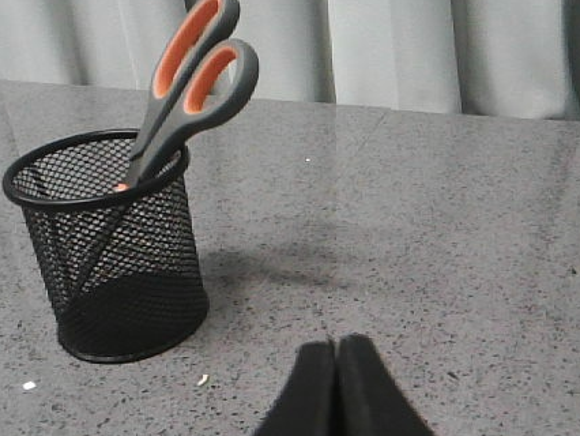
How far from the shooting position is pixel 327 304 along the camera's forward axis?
0.39m

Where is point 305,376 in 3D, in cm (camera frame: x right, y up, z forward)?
(0.2, -2.3, 9.7)

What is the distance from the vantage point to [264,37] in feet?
2.27

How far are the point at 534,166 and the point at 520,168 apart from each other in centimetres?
1.1

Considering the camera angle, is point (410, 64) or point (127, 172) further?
point (410, 64)

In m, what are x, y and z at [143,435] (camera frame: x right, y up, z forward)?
(-0.066, -0.099, 0.315)

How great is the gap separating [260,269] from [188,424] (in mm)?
130

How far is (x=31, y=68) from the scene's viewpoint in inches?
32.01

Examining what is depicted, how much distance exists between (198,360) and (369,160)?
26.6 cm

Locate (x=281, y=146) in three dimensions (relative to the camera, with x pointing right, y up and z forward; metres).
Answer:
(-0.008, 0.064, 0.601)

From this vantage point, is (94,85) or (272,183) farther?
(94,85)

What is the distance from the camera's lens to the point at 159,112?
1.184 feet

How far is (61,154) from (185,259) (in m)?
0.09

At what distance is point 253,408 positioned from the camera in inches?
12.72

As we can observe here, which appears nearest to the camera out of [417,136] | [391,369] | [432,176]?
[391,369]

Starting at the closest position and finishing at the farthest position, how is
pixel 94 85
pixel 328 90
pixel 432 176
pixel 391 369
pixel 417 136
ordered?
pixel 391 369 → pixel 432 176 → pixel 417 136 → pixel 328 90 → pixel 94 85

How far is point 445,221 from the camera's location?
462mm

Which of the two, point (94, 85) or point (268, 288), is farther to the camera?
point (94, 85)

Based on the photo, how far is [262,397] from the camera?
0.33 metres

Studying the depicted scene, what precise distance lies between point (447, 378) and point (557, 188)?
229 millimetres

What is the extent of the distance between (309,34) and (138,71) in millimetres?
203

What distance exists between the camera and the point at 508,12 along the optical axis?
2.039 ft

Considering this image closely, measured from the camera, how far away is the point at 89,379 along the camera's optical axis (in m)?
0.35
